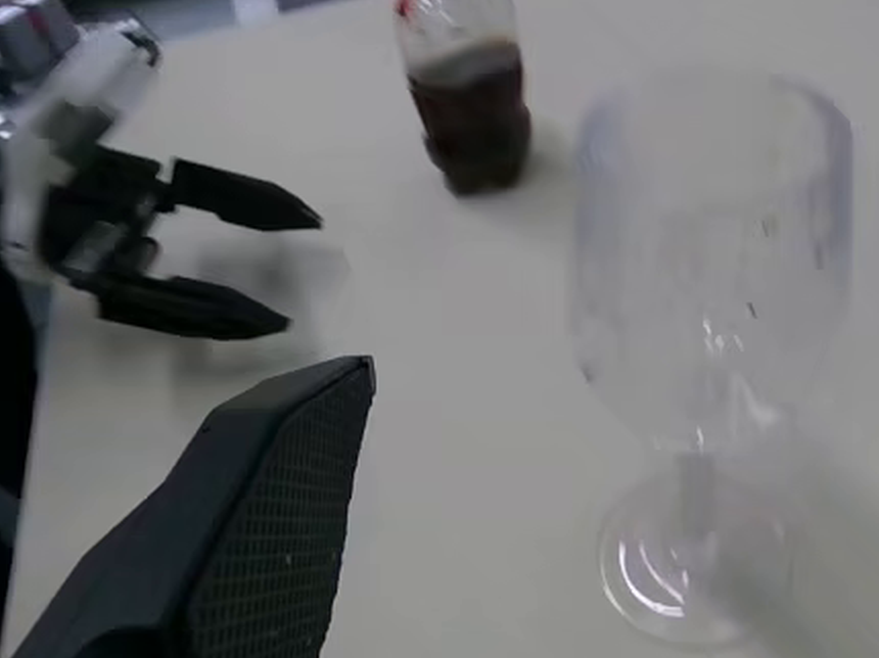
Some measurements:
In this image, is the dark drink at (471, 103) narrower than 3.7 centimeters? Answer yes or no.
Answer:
No
